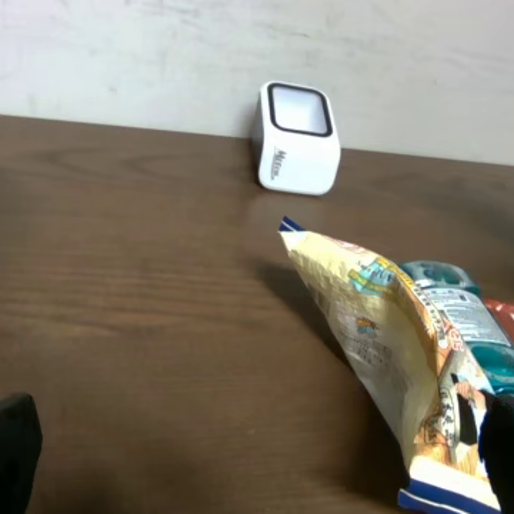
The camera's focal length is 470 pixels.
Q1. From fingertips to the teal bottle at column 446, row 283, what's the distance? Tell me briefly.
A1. Close to 12.6 in.

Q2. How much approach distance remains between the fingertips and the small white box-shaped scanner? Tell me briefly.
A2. It's 17.0 in.

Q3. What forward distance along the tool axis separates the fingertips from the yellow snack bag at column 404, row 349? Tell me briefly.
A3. It's 5.3 in.

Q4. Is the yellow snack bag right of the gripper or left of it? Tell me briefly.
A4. The yellow snack bag? right.

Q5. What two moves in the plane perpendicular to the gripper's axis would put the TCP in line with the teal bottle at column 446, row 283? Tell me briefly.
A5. Move the gripper 6.0 in right and 4.4 in down.

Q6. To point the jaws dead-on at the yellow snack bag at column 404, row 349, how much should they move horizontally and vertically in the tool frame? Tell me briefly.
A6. Go 3.2 in right and 3.3 in down.

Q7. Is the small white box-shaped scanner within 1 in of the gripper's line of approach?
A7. No.

